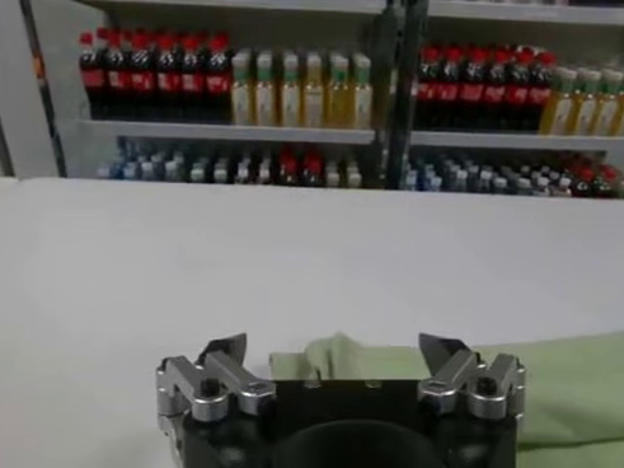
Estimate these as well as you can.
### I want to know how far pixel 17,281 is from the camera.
Around 373 mm.

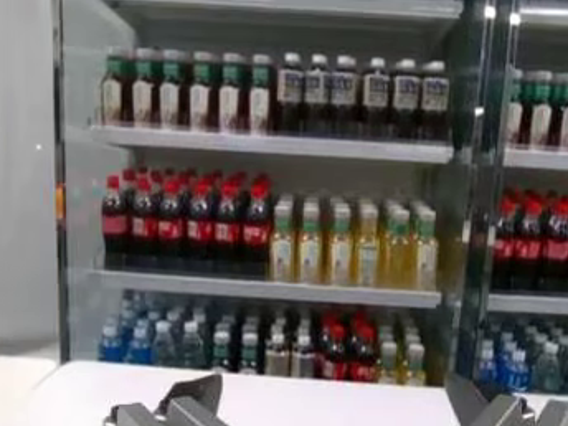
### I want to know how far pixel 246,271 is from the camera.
Around 1380 mm.

